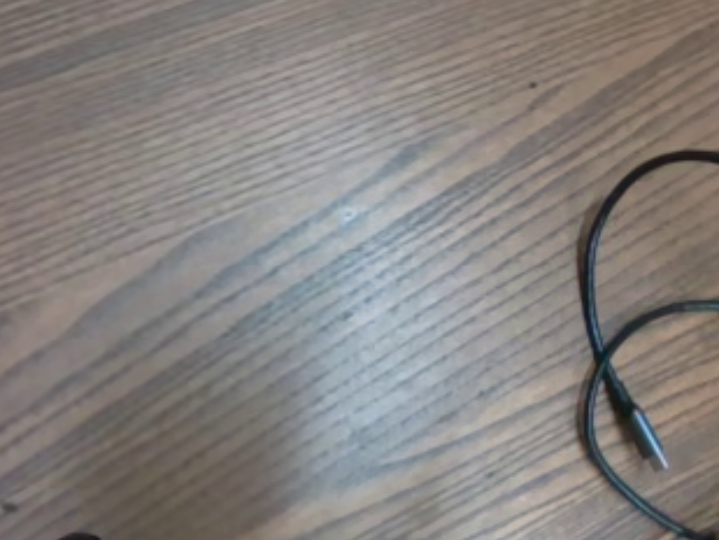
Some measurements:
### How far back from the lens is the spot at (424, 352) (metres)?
0.331 m

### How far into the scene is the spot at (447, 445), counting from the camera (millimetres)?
325 mm

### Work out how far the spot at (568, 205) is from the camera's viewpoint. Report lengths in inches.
13.7 in

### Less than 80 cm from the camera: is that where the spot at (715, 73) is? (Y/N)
Y

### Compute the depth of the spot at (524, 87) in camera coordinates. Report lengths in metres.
0.355 m

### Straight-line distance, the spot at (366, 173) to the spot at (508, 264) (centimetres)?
7.5 cm

